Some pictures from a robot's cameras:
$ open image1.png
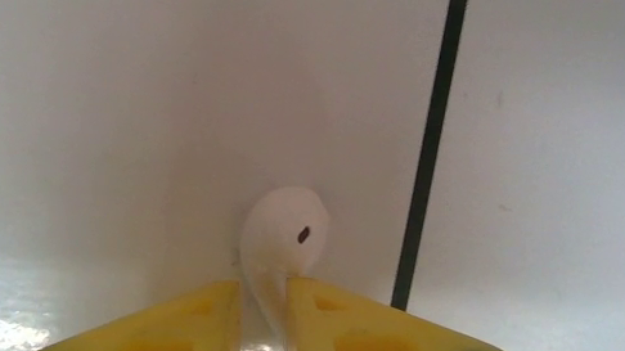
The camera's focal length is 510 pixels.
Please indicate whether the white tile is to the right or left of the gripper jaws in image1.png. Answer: Left.
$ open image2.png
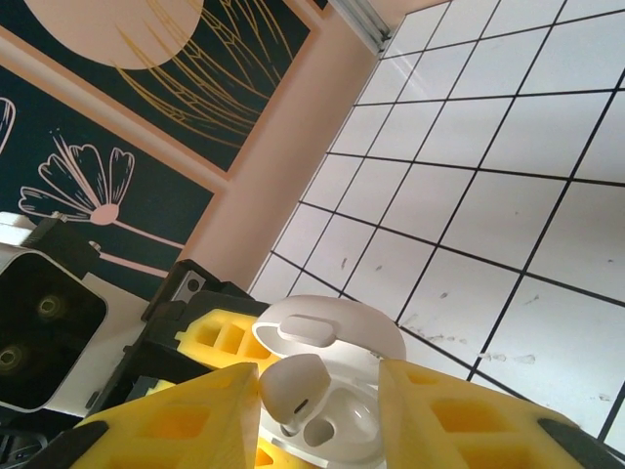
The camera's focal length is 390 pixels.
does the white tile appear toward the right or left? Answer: Right.
